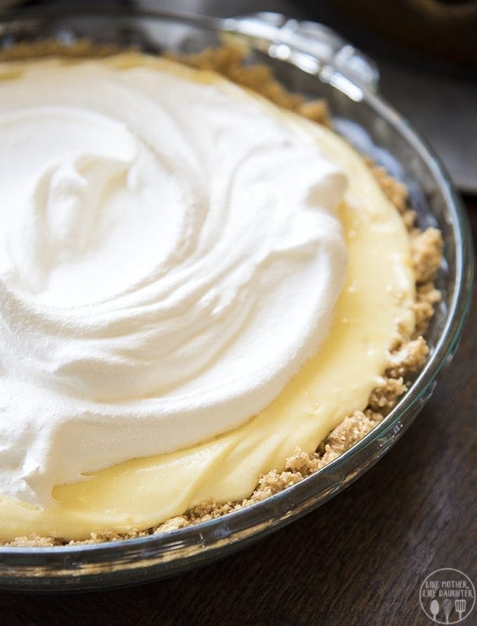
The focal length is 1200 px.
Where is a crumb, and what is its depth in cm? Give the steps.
Location: (426, 254)
Opposite edges: (423, 282), (430, 228)
Span in pixels = sqrt((430 - 423)**2 + (282 - 228)**2) = 54 px
Physical span ~ 1.8 cm
Distance from the camera = focal length * physical span / span in pixels = 1200 * 1.8 / 54 = 40.0 cm
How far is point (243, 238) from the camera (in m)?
0.383
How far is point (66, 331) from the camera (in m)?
0.351
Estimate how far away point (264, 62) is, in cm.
45.7
